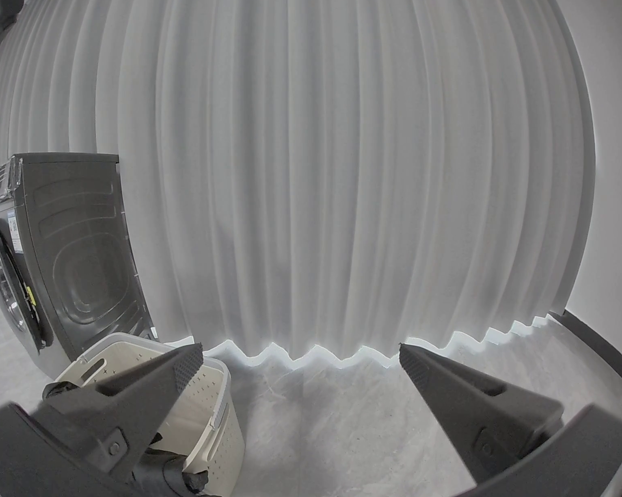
- depth at the spot at pixel (239, 364) (centimeters): 78.7
- the spot at pixel (426, 82) camera range (centimeters): 48.7
- the spot at pixel (445, 247) depth (centimeters): 68.0
- the spot at pixel (198, 201) depth value (centimeters): 64.4
- Euclidean the spot at pixel (198, 201)–the spot at pixel (177, 410) (centimeters): 69.5
